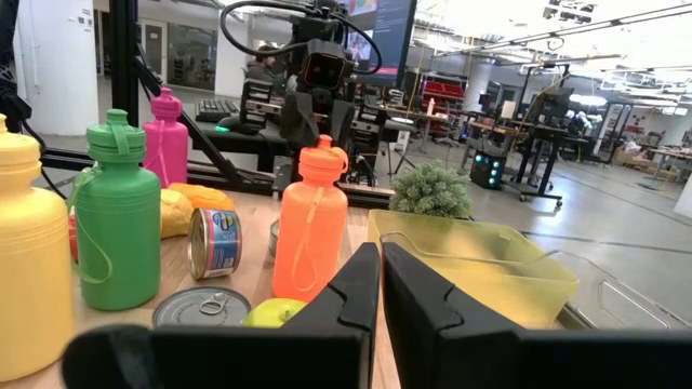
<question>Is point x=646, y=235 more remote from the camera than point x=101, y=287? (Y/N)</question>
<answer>Y</answer>
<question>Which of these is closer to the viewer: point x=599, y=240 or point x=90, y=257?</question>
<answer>point x=90, y=257</answer>
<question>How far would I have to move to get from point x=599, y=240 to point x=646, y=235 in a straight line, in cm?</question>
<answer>93.7</answer>
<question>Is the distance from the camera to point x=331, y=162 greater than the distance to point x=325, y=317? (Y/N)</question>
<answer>Y</answer>
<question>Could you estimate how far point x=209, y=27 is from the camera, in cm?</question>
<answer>468.7</answer>
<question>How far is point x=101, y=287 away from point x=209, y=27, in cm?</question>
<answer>519.9</answer>
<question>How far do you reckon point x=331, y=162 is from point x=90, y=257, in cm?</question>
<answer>24.7</answer>
